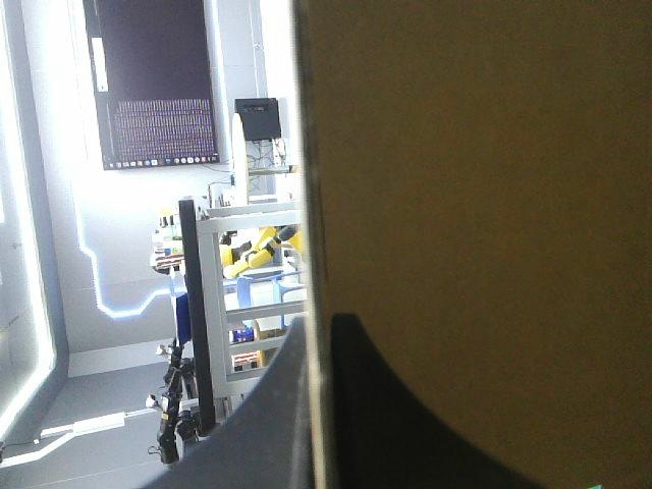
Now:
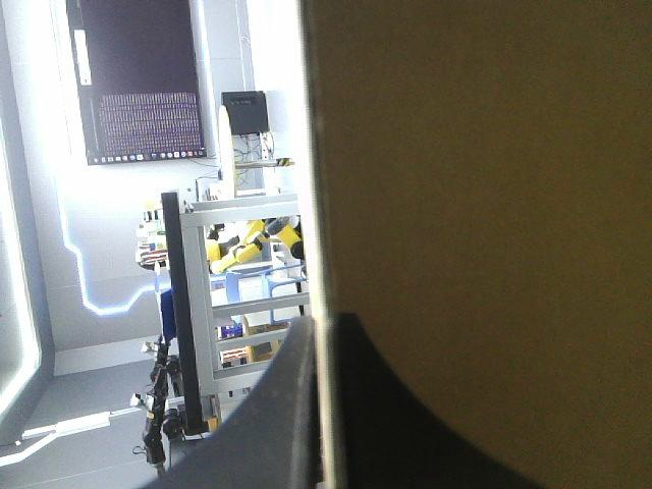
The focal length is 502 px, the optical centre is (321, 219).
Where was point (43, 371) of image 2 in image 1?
[58, 372]
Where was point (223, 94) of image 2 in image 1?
[236, 100]
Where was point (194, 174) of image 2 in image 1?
[207, 180]
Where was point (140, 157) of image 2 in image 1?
[154, 162]
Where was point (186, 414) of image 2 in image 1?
[200, 415]
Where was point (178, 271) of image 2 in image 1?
[194, 276]
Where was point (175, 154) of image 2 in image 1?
[189, 159]
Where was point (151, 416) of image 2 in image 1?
[165, 417]
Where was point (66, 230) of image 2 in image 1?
[82, 234]
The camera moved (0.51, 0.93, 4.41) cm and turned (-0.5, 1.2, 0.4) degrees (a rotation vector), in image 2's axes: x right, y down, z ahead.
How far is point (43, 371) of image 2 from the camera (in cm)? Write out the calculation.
In image 1: (58, 372)
Lens distortion: small
Without the rotation = (58, 372) rotated by (0.5, -1.2, -0.4) degrees = (46, 371)
Shift in x = 46 − 43 = 3 px, too small to triangulate
Estimated depth ≈ 457.6 cm
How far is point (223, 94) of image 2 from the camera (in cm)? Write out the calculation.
In image 1: (236, 100)
Lens distortion: small
Without the rotation = (236, 100) rotated by (0.5, -1.2, -0.4) degrees = (224, 96)
Shift in y = 96 − 94 = 2 px, too small to triangulate
Estimated depth ≈ 447.1 cm
